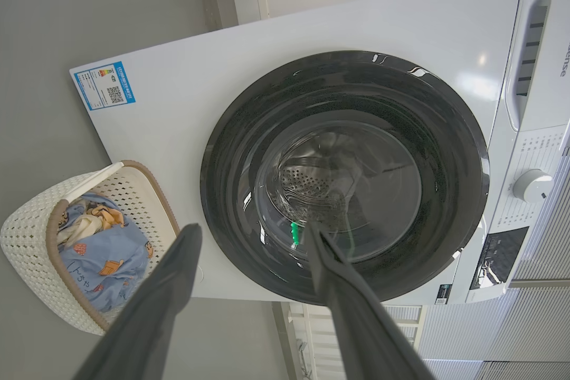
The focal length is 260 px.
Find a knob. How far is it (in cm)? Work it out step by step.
Location: (533, 186)
Edge pixels: (524, 201), (541, 170)
Size in pixels = √((541 − 524)² + (201 − 170)²) = 35 px
Actual size ≈ 5.3 cm
Depth = focal length × actual size / size in pixels = 260 × 5.3 / 35 = 39.4 cm
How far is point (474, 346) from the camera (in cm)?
169.1
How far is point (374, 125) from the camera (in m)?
0.395
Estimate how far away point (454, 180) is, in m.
0.385
